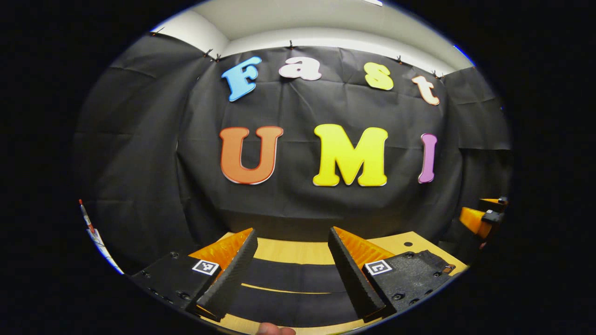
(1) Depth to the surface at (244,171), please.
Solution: Along the camera's viewing axis, the surface at (244,171) is 24 inches out.
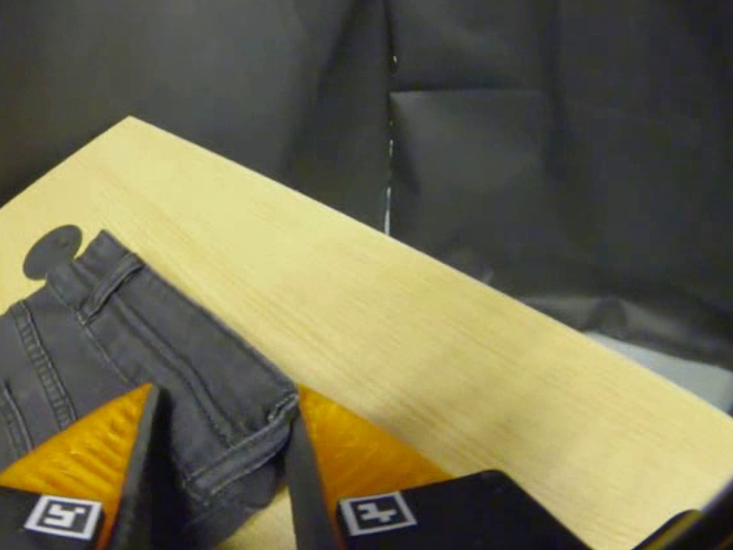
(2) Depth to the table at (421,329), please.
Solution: Along the camera's viewing axis, the table at (421,329) is 7 inches out.
